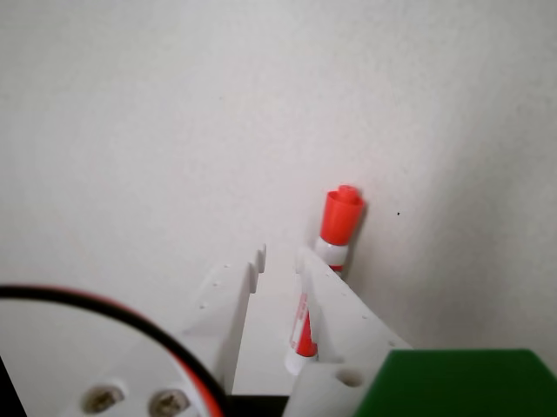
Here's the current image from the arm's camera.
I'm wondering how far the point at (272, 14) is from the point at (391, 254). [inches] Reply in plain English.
That's roughly 5.4 in.
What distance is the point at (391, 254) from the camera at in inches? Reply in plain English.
The camera is 6.8 in from the point at (391, 254).
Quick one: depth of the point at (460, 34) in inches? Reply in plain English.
Close to 5.0 in.
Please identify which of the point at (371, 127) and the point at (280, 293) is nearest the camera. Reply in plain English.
The point at (371, 127) is closer to the camera.
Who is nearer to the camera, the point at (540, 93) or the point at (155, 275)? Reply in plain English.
The nearer one is the point at (540, 93).
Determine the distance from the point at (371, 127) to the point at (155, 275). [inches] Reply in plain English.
About 6.6 in.
